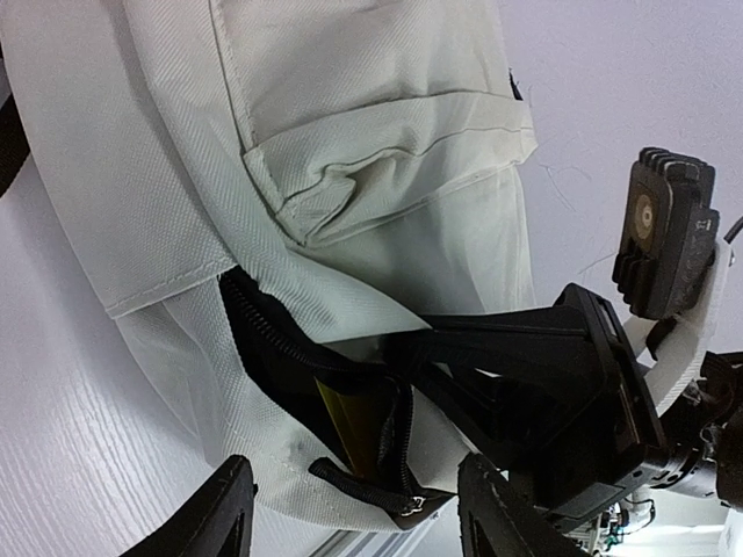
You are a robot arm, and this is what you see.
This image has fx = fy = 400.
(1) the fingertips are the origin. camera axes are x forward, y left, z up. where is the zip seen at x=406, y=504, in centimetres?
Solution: 4.5, -1.8, -4.1
